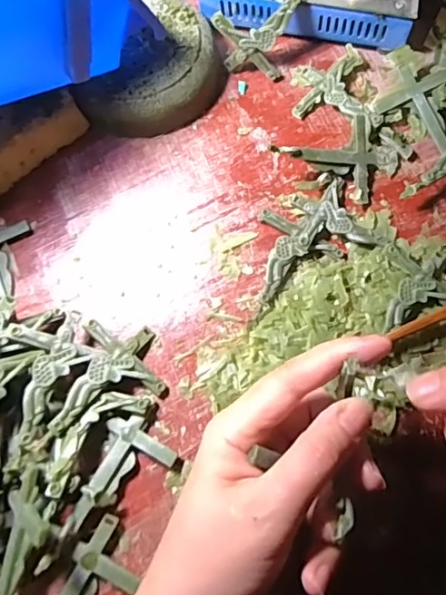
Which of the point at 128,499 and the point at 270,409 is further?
the point at 128,499

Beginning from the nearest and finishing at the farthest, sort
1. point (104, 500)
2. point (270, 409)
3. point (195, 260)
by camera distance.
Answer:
1. point (270, 409)
2. point (104, 500)
3. point (195, 260)

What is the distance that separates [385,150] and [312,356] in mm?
165

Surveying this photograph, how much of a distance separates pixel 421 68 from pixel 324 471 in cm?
26.0

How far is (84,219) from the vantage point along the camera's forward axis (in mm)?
340

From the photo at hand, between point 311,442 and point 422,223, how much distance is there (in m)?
0.169

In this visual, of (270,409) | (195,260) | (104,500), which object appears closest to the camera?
(270,409)

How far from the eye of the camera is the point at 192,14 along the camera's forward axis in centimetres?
32.7

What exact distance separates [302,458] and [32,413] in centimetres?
14.7

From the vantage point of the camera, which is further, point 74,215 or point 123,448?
point 74,215

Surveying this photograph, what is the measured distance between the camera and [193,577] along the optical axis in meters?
0.221

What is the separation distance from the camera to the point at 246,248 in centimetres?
32.5

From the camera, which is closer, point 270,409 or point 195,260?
point 270,409

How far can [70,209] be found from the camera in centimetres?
34.1

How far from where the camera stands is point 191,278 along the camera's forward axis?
32.5 cm

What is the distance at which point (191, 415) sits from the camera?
0.312 meters

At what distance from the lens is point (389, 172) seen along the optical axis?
0.323 meters

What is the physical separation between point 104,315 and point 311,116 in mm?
190

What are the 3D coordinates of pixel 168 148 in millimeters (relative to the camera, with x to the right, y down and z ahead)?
(-37, -103, 343)

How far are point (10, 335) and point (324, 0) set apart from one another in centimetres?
28.0

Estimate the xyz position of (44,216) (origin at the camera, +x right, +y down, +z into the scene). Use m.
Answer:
(-0.115, -0.055, 0.342)

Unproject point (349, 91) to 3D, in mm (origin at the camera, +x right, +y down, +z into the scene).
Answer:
(89, -147, 337)

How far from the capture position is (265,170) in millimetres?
335
